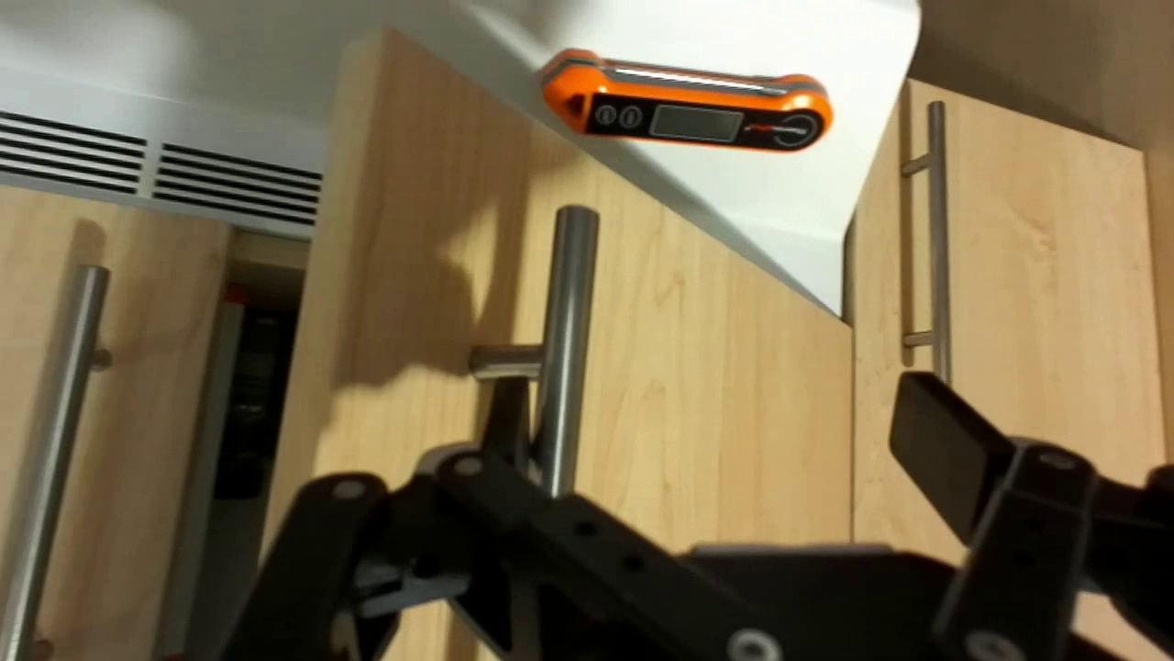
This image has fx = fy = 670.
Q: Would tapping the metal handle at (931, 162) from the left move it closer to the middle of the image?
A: no
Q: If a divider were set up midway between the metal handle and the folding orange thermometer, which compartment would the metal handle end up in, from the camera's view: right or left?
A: right
